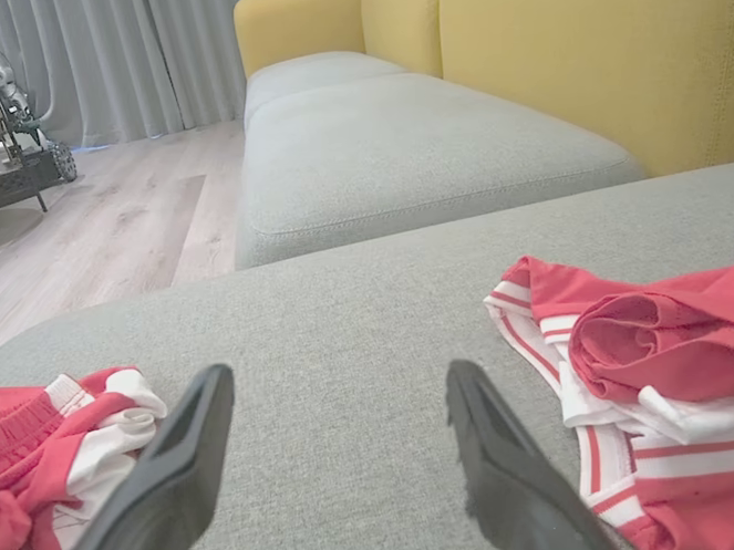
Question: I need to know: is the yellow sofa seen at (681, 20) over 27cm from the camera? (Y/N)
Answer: Y

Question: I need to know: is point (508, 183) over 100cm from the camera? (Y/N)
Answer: N

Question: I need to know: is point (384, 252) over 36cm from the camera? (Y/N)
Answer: Y

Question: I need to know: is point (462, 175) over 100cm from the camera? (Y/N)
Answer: N

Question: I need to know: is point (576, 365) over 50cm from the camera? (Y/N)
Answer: N

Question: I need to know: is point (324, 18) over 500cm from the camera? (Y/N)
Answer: N

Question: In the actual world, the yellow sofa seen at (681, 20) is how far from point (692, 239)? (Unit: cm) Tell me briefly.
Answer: Somewhere around 41.2cm.

